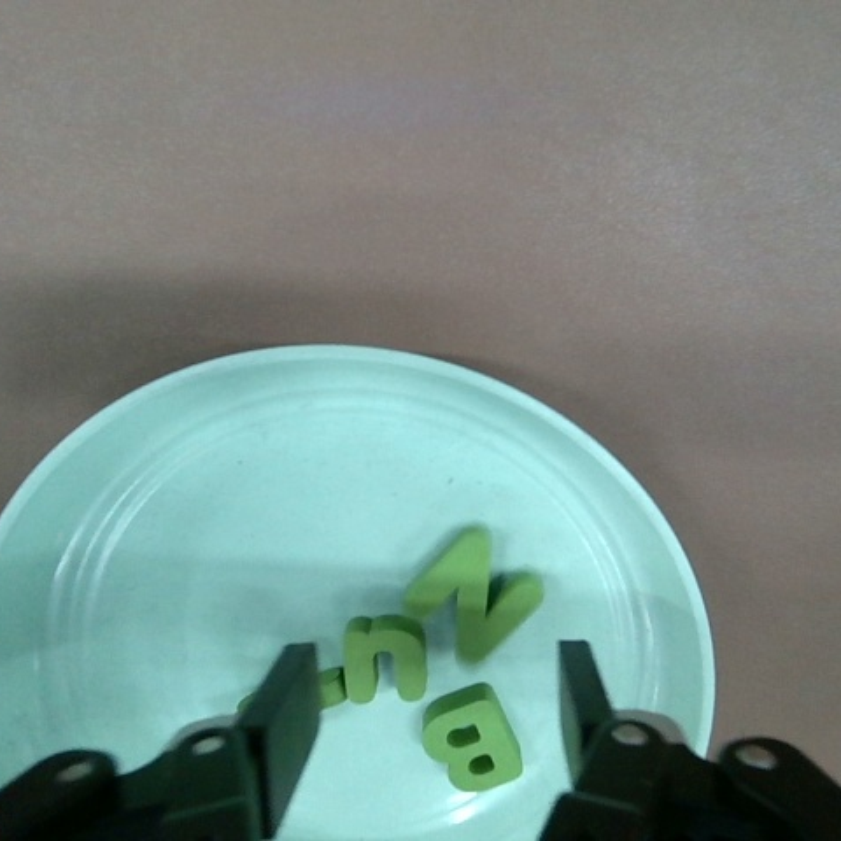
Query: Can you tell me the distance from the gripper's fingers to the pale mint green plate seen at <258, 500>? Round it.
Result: My estimate: 7 cm.
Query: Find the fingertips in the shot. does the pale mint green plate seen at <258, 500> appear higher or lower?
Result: The pale mint green plate seen at <258, 500> is higher in the shot.
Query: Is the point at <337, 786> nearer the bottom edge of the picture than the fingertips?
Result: Yes.
